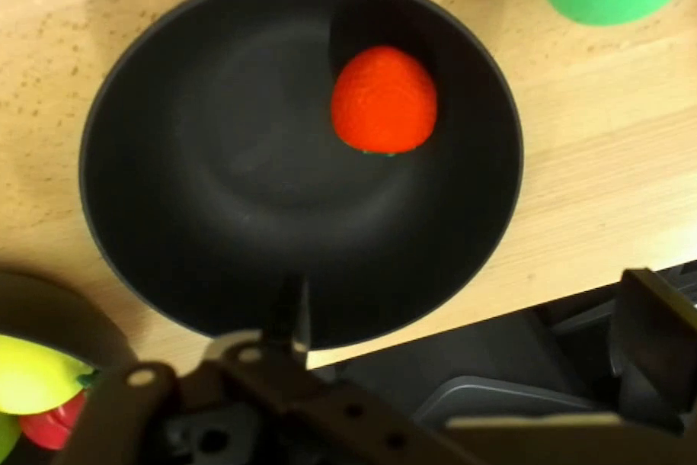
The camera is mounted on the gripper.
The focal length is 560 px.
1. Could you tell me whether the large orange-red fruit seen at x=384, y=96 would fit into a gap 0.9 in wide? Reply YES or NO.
NO
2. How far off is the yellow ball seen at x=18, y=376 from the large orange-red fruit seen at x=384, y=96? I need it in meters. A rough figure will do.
0.21 m
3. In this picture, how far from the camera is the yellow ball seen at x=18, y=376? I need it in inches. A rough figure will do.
10 in
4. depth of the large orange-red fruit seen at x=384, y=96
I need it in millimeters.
222 mm
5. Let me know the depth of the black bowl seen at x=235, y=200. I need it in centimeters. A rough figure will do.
28 cm
